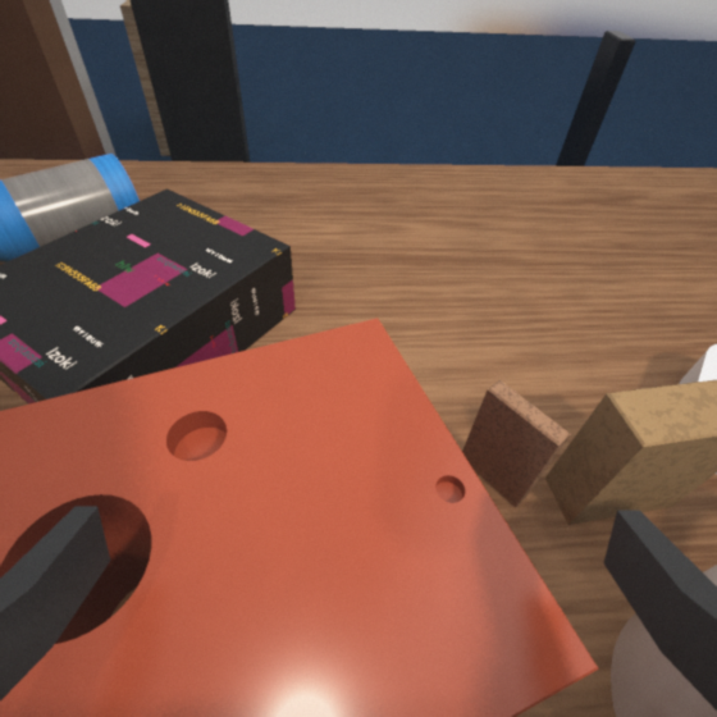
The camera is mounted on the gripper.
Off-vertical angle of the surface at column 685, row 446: 1 degree
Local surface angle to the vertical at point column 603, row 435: 0 degrees
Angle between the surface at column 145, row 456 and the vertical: 90 degrees
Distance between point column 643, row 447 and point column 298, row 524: 11 centimeters
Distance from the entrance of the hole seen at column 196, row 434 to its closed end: 1 centimeter
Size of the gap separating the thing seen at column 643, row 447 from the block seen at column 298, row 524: 6 centimeters
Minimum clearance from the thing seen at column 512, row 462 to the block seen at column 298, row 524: 3 centimeters
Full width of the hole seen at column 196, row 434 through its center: 2 centimeters
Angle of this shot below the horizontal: 48 degrees
